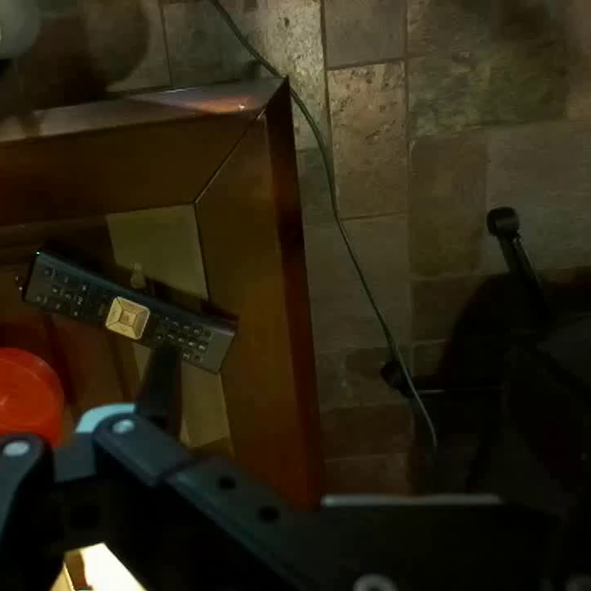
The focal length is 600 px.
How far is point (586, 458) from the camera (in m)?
0.12
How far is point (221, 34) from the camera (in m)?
1.24
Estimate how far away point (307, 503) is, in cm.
63.4
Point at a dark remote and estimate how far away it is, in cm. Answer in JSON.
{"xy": [130, 316], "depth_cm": 52.5}
